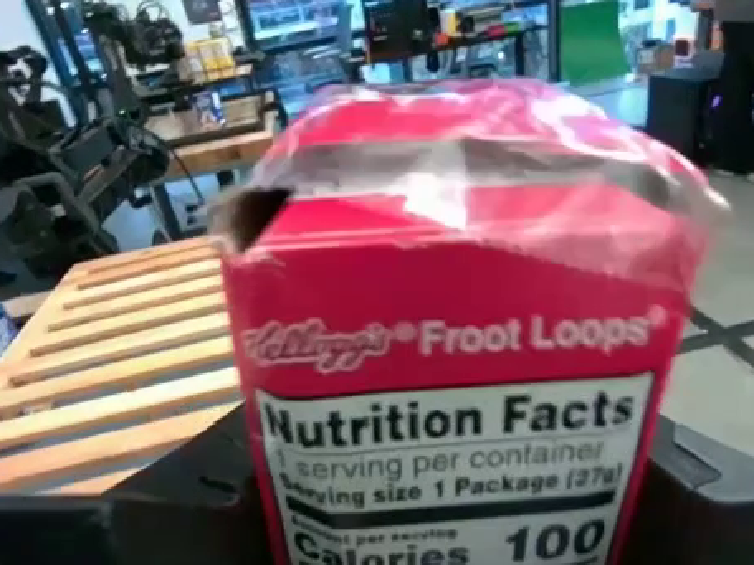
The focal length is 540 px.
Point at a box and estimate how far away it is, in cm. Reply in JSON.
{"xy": [467, 223], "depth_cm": 5.2}
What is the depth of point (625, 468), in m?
0.06
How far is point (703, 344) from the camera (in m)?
1.82
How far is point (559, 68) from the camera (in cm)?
506.0
